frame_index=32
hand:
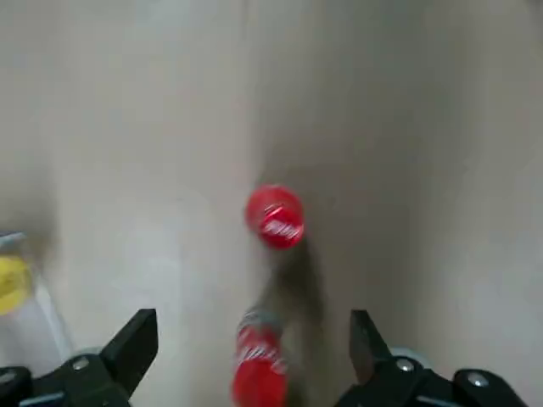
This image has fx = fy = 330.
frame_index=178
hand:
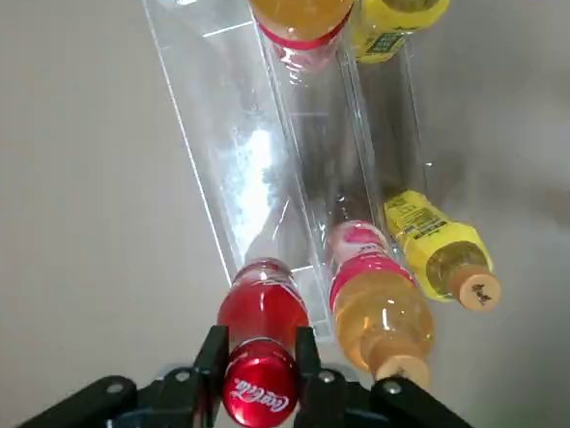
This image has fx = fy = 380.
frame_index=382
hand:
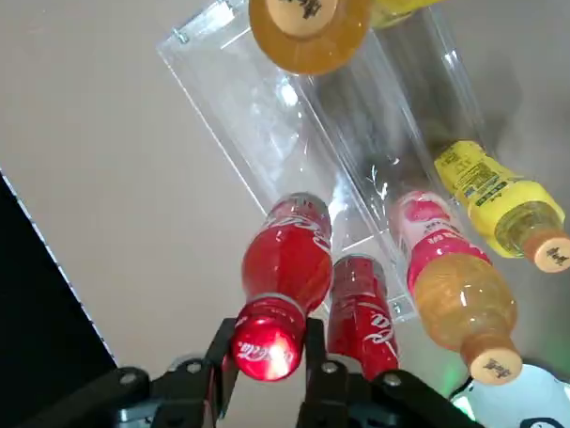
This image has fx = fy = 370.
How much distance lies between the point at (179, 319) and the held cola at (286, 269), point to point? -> Around 50.4 centimeters.
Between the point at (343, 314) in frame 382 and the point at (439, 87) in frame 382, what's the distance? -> Around 29.6 centimeters.
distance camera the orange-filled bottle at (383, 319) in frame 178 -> Around 23.0 centimeters.
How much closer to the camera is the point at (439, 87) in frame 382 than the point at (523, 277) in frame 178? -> 6.4 centimeters.
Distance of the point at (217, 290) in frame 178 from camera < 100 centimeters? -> Yes.
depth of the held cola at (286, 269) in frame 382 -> Around 16.8 centimeters.
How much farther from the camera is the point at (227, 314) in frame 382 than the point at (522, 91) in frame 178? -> 16.7 centimeters.
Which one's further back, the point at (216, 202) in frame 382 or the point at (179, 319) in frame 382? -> The point at (179, 319) in frame 382.
